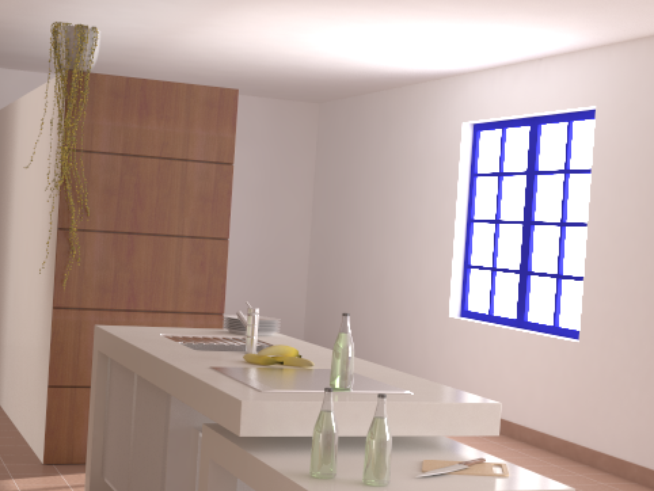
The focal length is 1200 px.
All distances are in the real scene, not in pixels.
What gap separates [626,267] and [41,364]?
3295 millimetres

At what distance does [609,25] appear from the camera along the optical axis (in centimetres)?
652

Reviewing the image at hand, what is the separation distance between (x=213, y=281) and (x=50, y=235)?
0.88 meters

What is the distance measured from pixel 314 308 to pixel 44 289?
205 inches

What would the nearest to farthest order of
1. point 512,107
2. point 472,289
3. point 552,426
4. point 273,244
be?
point 552,426, point 512,107, point 472,289, point 273,244

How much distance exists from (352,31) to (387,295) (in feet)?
10.2

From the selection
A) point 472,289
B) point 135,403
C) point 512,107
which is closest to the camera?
point 135,403

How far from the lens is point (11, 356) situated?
749 cm

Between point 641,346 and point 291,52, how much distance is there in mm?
3230

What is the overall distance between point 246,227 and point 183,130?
5.10 meters

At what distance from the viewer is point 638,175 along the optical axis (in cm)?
681

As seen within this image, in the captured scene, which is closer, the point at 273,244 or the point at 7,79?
the point at 7,79

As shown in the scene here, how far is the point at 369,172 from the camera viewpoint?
1038cm

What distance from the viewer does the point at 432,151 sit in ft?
30.4

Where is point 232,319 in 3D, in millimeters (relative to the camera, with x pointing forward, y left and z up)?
(5349, 418, -329)

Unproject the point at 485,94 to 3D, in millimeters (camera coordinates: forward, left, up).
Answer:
(8548, -1124, 1074)

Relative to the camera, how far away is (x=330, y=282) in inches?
436

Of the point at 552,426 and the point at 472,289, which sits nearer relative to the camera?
the point at 552,426

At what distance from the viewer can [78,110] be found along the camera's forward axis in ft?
20.1

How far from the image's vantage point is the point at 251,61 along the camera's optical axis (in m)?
8.99

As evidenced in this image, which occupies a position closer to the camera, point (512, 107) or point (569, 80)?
point (569, 80)

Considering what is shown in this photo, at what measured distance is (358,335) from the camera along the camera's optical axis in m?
10.4

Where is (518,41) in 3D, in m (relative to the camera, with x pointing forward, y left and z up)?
(7.25, -1.16, 1.23)
